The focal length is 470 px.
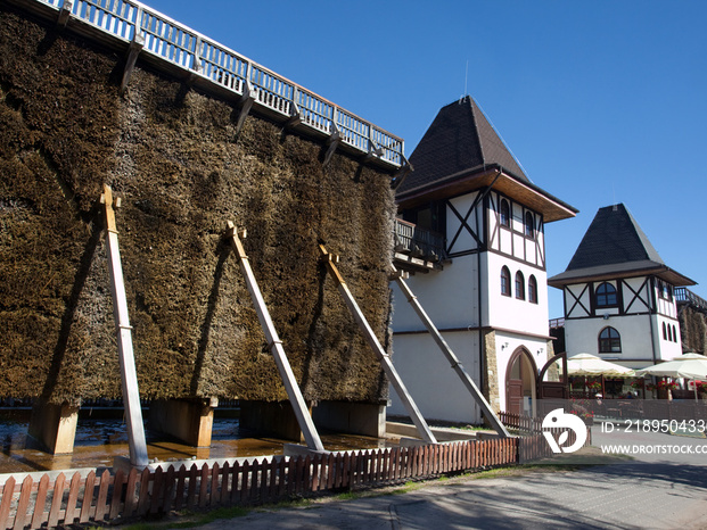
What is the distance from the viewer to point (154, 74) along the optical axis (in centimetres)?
1121

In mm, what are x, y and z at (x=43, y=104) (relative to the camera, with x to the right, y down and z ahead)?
(-6292, -3274, 9429)

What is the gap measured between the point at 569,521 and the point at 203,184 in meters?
10.2

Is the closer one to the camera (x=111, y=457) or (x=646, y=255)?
(x=111, y=457)

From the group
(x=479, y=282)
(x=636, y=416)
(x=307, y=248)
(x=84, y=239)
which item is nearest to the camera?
(x=84, y=239)

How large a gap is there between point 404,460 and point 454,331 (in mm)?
11791

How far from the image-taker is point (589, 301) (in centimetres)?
3599

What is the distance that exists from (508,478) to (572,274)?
29393 mm

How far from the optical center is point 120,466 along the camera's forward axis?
7.13 meters

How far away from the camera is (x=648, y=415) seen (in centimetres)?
2565

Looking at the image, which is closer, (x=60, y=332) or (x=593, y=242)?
(x=60, y=332)

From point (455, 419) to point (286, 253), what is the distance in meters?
11.0

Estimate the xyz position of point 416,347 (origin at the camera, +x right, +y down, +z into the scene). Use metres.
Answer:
(2.85, 3.77, 21.74)

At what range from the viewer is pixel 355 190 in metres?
15.6

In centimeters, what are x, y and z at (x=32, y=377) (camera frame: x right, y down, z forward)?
(-613, 214, 885)

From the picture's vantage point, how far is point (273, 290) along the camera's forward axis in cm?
1284

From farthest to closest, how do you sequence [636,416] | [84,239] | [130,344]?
[636,416], [84,239], [130,344]

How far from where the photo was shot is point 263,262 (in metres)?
12.7

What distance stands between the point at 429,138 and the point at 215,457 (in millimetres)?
20324

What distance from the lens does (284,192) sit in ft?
44.4

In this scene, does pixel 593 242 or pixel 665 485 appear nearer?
pixel 665 485

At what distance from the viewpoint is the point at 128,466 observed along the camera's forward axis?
693cm

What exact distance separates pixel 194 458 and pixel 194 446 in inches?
67.1
